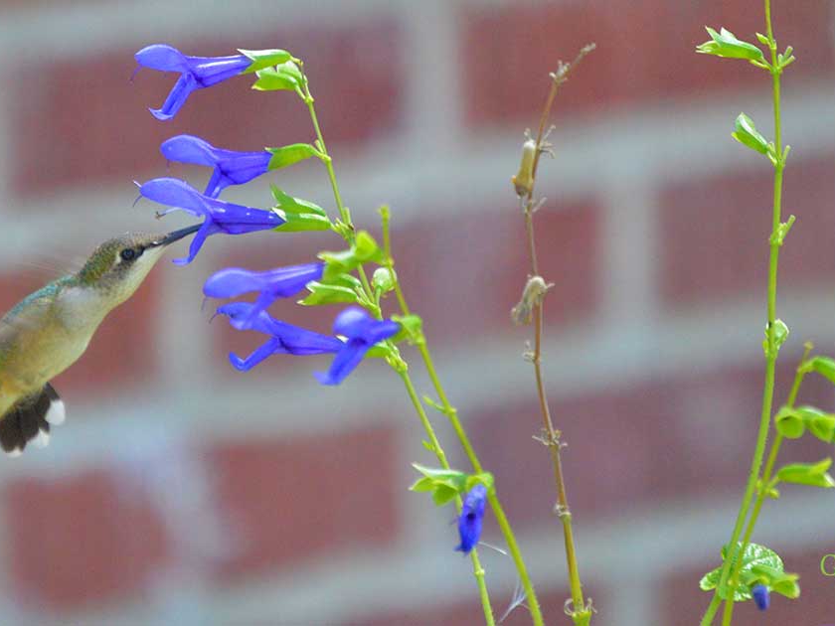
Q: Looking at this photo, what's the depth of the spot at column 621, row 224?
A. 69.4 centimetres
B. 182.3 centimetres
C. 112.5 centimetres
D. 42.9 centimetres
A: C
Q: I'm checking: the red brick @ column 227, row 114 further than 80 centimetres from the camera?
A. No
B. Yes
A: B
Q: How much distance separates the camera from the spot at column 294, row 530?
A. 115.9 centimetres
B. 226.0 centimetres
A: A
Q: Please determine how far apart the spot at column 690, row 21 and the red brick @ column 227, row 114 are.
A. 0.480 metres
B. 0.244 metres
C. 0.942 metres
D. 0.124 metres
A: B
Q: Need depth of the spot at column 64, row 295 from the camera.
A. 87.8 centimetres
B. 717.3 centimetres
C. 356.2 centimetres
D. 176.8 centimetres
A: A
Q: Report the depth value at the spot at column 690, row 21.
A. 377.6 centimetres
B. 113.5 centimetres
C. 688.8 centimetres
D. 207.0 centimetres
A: B
